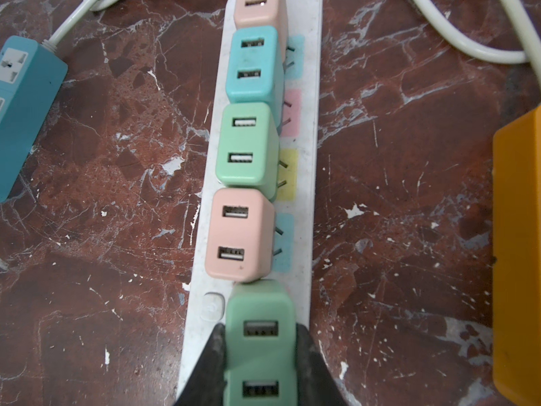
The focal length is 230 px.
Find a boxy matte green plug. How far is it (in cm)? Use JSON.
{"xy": [258, 305], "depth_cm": 8.3}
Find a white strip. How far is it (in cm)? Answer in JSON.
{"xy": [309, 104], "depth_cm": 16.0}
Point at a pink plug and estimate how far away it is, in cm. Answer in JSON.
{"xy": [239, 235], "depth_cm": 10.6}
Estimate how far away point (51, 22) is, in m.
0.282
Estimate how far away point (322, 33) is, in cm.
20.2
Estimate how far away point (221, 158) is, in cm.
11.4
